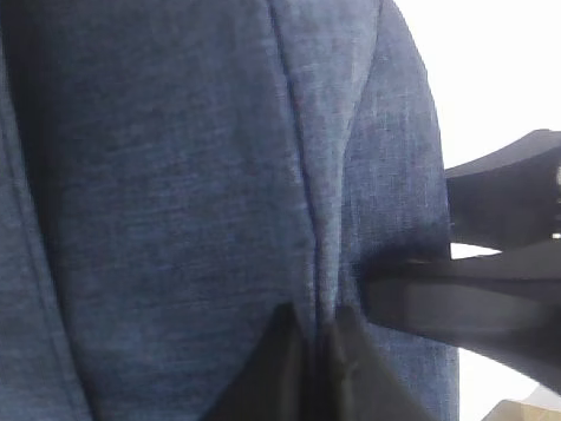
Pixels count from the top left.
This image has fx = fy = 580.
how far away is the surface at (255, 196) from the camera in this shot
A: 0.112 metres
B: 0.515 metres
C: 0.052 metres
D: 0.241 metres
-> A: 0.112 metres
Say how far the surface at (266, 252) is from the surface at (293, 219).
-> 0.010 metres.
Distance, the surface at (204, 293) to the surface at (78, 222)?
A: 0.029 metres
B: 0.014 metres
-> A: 0.029 metres
the depth at the surface at (204, 293)?
A: 0.340 metres
B: 0.241 metres
C: 0.121 metres
D: 0.170 metres
-> C: 0.121 metres
Check whether the distance from the camera to the surface at (78, 222) is below 0.05 metres.
A: No
B: Yes
-> A: No
